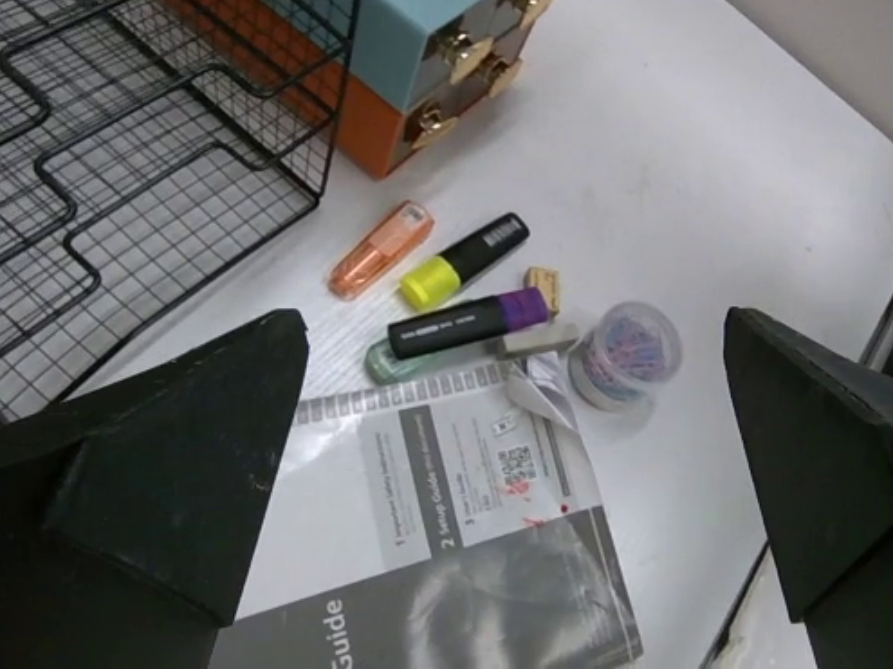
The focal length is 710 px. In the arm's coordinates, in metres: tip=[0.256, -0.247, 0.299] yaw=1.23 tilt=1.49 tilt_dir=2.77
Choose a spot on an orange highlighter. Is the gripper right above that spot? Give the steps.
Orange highlighter: pixel (406, 228)
Spot straight below the gripper: (348, 561)
Error right in the picture ≈ 0.007 m
Error up in the picture ≈ 0.208 m
Picture right, in the arm's axes = (cos(yaw), sin(yaw)) = (cos(1.23), sin(1.23)) = (0.334, 0.942)
Picture up, in the arm's axes = (-sin(yaw), cos(yaw)) = (-0.942, 0.334)
Move = error right × picture right + error up × picture up = 0.007 × (0.334, 0.942) + 0.208 × (-0.942, 0.334) = (-0.194, 0.076) m
Goal = tip + move = (0.256, -0.247) + (-0.194, 0.076) = (0.062, -0.171) m
Distance to move = √((-0.194)² + 0.076²) = 0.208 m
Lined up (within 0.02 m)? 0.208 ≥ 0.02, so no
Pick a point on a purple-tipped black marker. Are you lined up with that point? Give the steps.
Purple-tipped black marker: pixel (498, 316)
Spot straight below the gripper: (348, 561)
Error right in the picture ≈ 0.071 m
Error up in the picture ≈ 0.146 m
Picture right, in the arm's axes = (cos(yaw), sin(yaw)) = (cos(1.23), sin(1.23)) = (0.334, 0.942)
Picture up, in the arm's axes = (-sin(yaw), cos(yaw)) = (-0.942, 0.334)
Move = error right × picture right + error up × picture up = 0.071 × (0.334, 0.942) + 0.146 × (-0.942, 0.334) = (-0.114, 0.116) m
Goal = tip + move = (0.256, -0.247) + (-0.114, 0.116) = (0.142, -0.131) m
Distance to move = √((-0.114)² + 0.116²) = 0.163 m
Lined up (within 0.02 m)? 0.163 ≥ 0.02, so no
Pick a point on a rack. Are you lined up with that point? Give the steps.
Rack: pixel (132, 154)
Spot straight below the gripper: (348, 561)
Error right in the picture ≈ -0.172 m
Error up in the picture ≈ 0.231 m
Picture right, in the arm's axes = (cos(yaw), sin(yaw)) = (cos(1.23), sin(1.23)) = (0.334, 0.942)
Picture up, in the arm's axes = (-sin(yaw), cos(yaw)) = (-0.942, 0.334)
Move = error right × picture right + error up × picture up = -0.172 × (0.334, 0.942) + 0.231 × (-0.942, 0.334) = (-0.275, -0.085) m
Goal = tip + move = (0.256, -0.247) + (-0.275, -0.085) = (-0.019, -0.332) m
Distance to move = √((-0.275)² + (-0.085)²) = 0.288 m
Lined up (within 0.02 m)? 0.288 ≥ 0.02, so no
